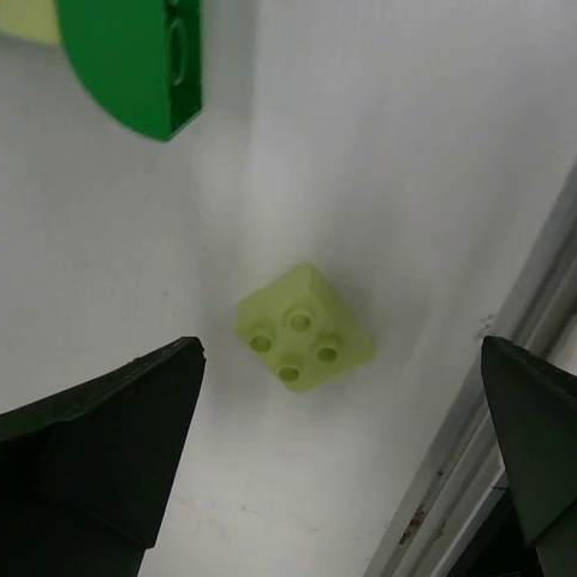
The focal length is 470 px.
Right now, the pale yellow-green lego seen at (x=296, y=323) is 2 centimeters from the gripper tips.
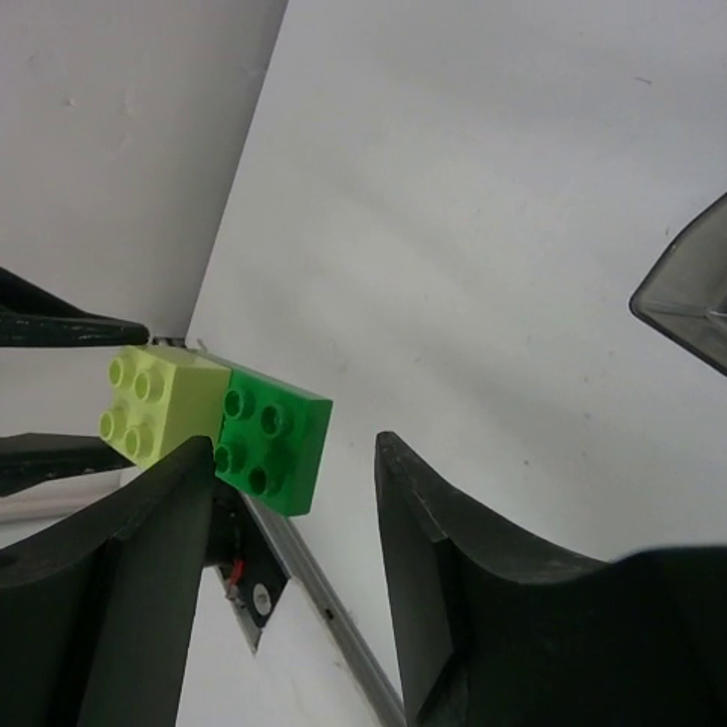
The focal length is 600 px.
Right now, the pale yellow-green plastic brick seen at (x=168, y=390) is 4 centimeters from the gripper tips.
